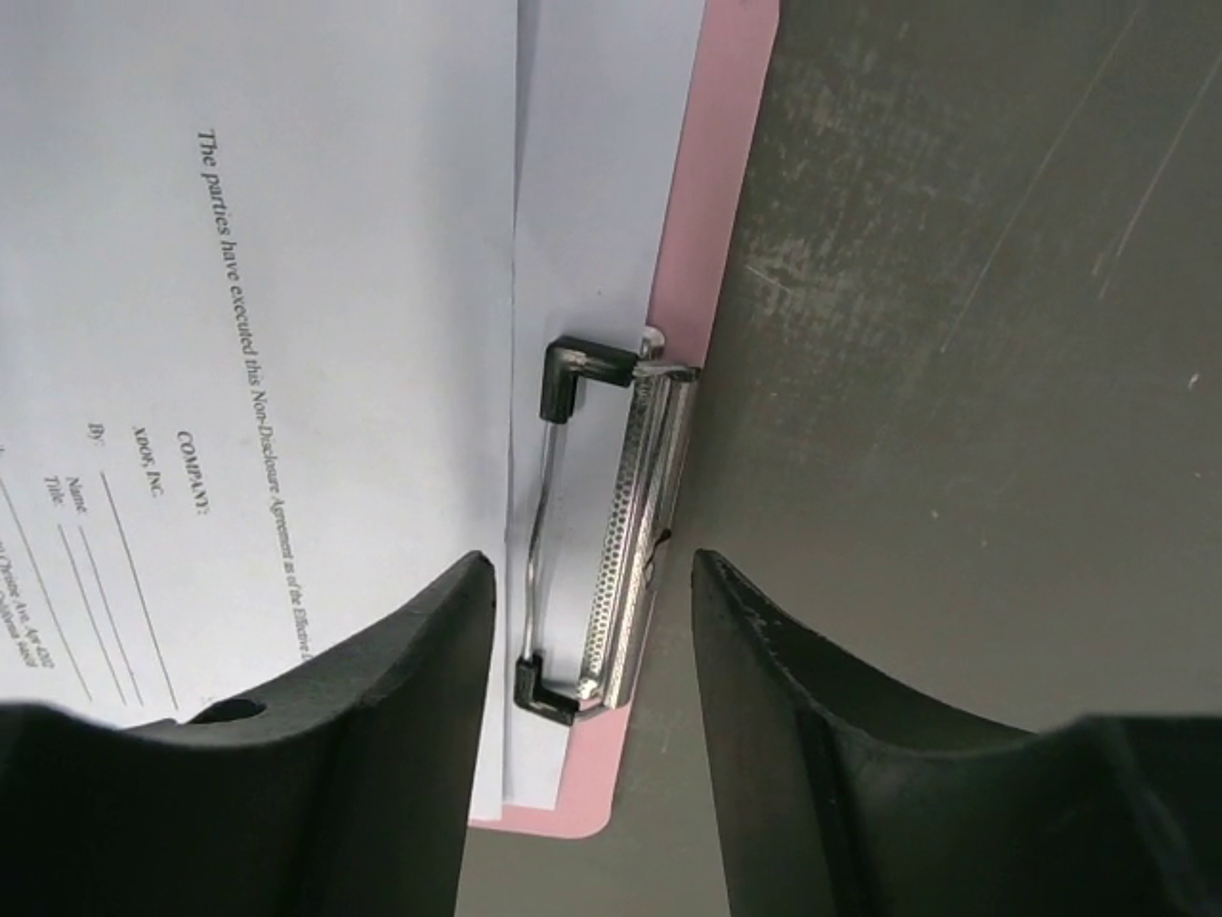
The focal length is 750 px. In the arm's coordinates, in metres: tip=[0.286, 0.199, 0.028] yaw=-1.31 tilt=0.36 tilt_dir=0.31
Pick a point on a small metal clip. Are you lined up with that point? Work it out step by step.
Small metal clip: pixel (640, 518)
Where the gripper would land: (594, 529)
Gap right in the image: about 0.009 m
Gap up in the image: about 0.003 m
Image right, in the arm's axes = (cos(yaw), sin(yaw)) = (cos(-1.31), sin(-1.31)) = (0.258, -0.966)
Image up, in the arm's axes = (-sin(yaw), cos(yaw)) = (0.966, 0.258)
Move = gap right * image right + gap up * image up = 0.009 * (0.258, -0.966) + 0.003 * (0.966, 0.258) = (0.005, -0.008) m
Target = tip + move = (0.286, 0.199) + (0.005, -0.008) = (0.291, 0.191) m
Length of the move = sqrt(0.005^2 + (-0.008)^2) = 0.009 m
Lined up (within 0.02 m)? 0.009 < 0.02, so yes
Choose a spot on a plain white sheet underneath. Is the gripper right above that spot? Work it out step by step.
Plain white sheet underneath: pixel (596, 170)
Where the gripper would land: (594, 529)
Gap right in the image: about 0.000 m
Gap up in the image: about 0.073 m
Image right, in the arm's axes = (cos(yaw), sin(yaw)) = (cos(-1.31), sin(-1.31)) = (0.258, -0.966)
Image up, in the arm's axes = (-sin(yaw), cos(yaw)) = (0.966, 0.258)
Move = gap right * image right + gap up * image up = 0.000 * (0.258, -0.966) + 0.073 * (0.966, 0.258) = (0.071, 0.019) m
Target = tip + move = (0.286, 0.199) + (0.071, 0.019) = (0.357, 0.218) m
Length of the move = sqrt(0.071^2 + 0.019^2) = 0.073 m
Lined up (within 0.02 m)? 0.073 >= 0.02, so no
